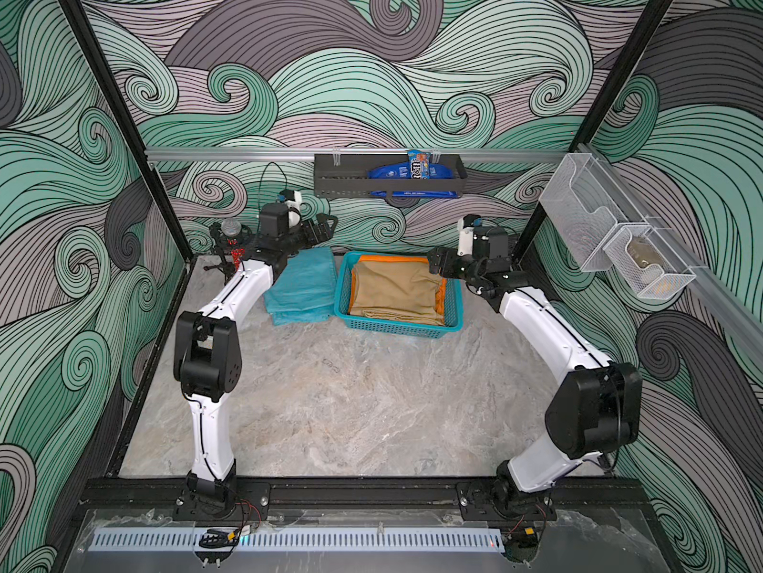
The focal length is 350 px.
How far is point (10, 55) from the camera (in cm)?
60.2
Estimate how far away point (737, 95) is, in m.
0.586
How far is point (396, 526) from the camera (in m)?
0.724
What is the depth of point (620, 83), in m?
0.819
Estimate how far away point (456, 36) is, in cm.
77.8
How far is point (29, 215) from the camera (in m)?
0.635
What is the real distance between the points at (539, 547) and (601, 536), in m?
0.131
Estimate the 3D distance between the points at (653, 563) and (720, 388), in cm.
37.5
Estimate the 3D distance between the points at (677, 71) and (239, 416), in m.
1.214
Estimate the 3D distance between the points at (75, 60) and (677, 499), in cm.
154.6
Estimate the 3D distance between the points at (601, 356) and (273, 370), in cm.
73.2
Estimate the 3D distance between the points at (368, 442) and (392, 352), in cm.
25.6
